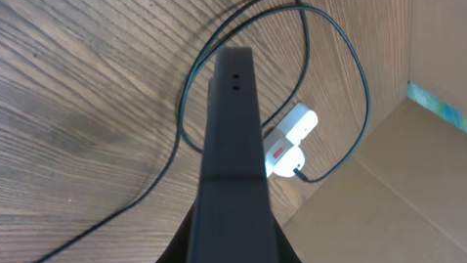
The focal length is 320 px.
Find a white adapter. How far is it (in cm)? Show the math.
Pixel: (281, 142)
Edge pixels: (276, 174), (299, 103)
Apparent size = √((299 − 276)² + (174 − 103)²) = 75 px
Physical size ≈ 11.2 cm
Depth = focal length × physical size ÷ apparent size = 320 × 11.2 ÷ 75 = 47.8 cm
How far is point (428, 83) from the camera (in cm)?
70.9
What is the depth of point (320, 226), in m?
0.781
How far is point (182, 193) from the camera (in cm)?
43.9
